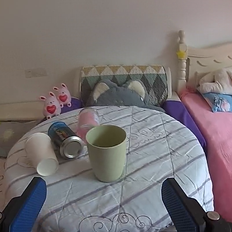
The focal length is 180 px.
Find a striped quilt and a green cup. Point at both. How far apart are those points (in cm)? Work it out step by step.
Striped quilt: pixel (135, 213), depth ≈ 29.0 cm
Green cup: pixel (106, 155), depth ≈ 31.8 cm
Difference across the image ≈ 11.4 cm
Depth difference = 31.8 − 29.0 = 2.8 cm
Total distance = √(difference across the image² + depth difference²) = √(11.4² + 2.8²) = 11.7 cm
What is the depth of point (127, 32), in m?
1.279
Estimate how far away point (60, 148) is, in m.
0.423
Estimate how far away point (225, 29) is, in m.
1.060
